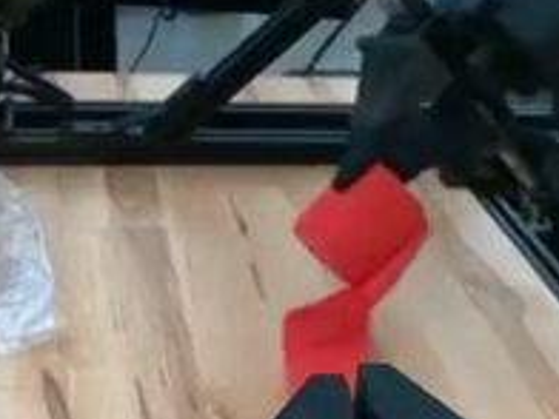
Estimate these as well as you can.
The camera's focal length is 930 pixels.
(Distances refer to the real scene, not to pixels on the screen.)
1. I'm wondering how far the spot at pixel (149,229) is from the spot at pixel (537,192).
approximately 248 mm
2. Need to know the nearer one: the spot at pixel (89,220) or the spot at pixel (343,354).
the spot at pixel (343,354)
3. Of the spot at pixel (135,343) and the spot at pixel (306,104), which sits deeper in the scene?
the spot at pixel (306,104)
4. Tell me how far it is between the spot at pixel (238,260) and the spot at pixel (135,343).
approximately 108 mm
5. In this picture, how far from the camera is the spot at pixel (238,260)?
approximately 578 mm
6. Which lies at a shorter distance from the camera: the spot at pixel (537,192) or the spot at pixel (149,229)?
the spot at pixel (537,192)
